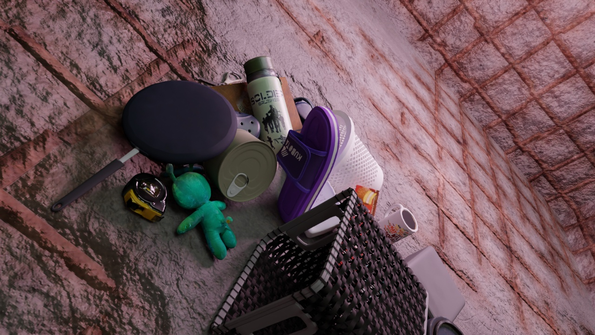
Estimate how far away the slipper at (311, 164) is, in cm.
86.4
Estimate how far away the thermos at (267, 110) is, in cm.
94.7
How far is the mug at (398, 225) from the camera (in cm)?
120.7
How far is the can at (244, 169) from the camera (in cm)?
83.2
